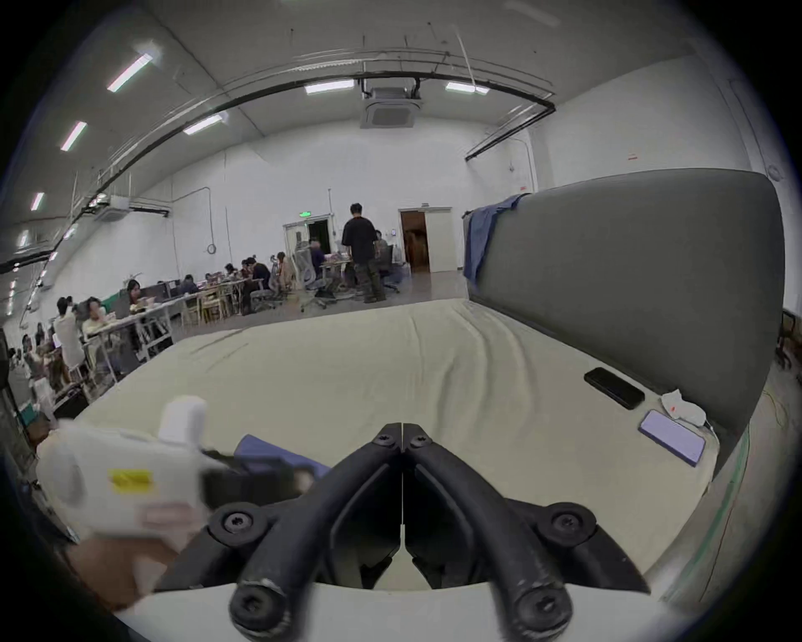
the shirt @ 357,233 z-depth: 12 feet
